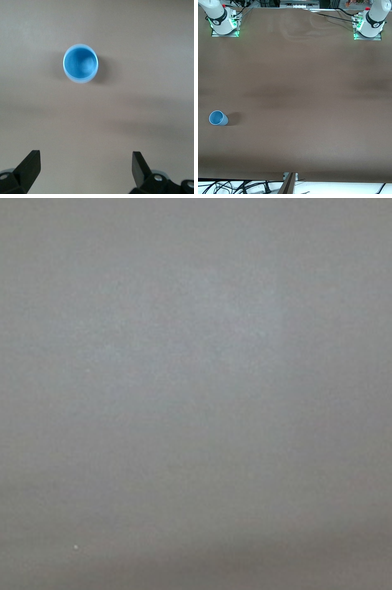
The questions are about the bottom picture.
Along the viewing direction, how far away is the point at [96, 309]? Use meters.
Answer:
About 0.540 meters from the camera.
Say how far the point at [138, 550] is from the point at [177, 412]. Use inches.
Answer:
About 4.8 inches.
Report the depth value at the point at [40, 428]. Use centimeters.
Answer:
The depth is 53.9 centimeters.
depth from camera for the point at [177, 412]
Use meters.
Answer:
It's roughly 0.536 meters from the lens.
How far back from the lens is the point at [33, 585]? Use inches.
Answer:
Maybe 21.1 inches.
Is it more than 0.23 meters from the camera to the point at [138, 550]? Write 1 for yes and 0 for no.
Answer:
1
